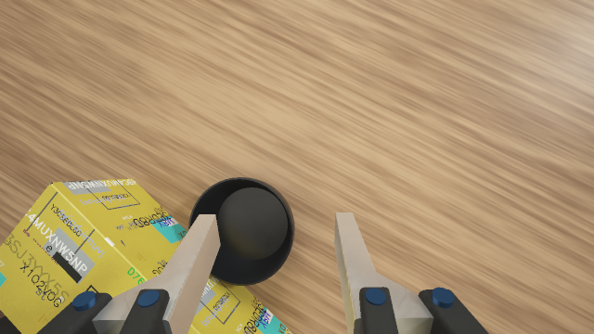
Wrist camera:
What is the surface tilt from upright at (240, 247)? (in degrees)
90°
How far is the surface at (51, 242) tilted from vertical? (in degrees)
90°
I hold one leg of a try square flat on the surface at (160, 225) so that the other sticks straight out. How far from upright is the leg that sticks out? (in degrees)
90°
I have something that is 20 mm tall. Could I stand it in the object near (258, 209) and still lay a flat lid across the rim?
yes
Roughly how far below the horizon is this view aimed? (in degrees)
82°
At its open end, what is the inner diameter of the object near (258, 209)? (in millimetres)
82 mm
